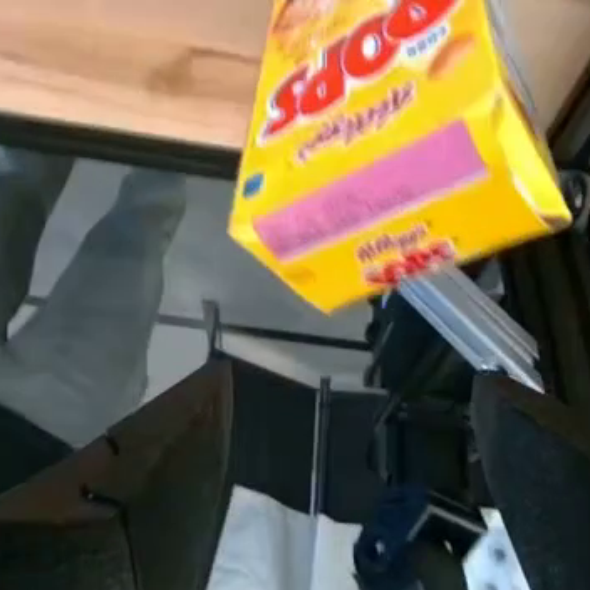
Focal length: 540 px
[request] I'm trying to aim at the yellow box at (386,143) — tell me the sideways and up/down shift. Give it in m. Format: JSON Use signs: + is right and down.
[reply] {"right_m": 0.007, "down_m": -0.047}
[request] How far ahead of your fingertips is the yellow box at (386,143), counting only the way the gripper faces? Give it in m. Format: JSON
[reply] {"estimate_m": 0.028}
